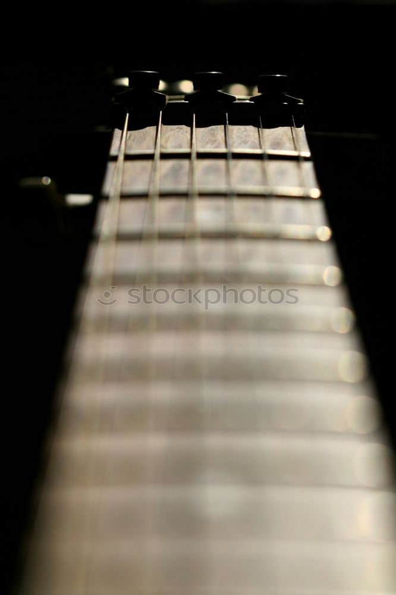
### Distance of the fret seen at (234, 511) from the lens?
5.0 inches.

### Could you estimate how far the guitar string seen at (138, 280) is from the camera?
6.2 inches.

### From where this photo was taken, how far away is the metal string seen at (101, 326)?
5.9 inches.

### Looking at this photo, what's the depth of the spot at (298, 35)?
8.6 inches.

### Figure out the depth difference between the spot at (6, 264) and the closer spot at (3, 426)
1.0 inches.

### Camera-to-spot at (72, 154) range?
8.2 inches.

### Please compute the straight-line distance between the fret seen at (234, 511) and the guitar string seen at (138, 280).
1.9 inches.

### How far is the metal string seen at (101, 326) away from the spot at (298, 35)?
4.1 inches.

